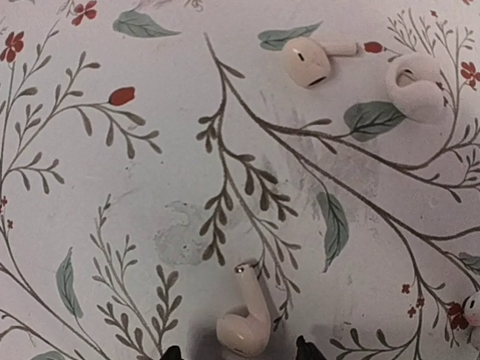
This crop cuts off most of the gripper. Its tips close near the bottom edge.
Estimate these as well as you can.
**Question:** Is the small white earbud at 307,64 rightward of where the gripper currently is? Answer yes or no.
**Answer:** yes

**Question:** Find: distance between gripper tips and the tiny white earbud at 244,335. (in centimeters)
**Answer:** I estimate 0.8 centimeters.

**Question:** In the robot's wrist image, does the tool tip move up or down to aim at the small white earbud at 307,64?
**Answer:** Nudge it up.

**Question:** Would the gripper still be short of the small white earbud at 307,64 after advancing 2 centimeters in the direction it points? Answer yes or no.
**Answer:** yes

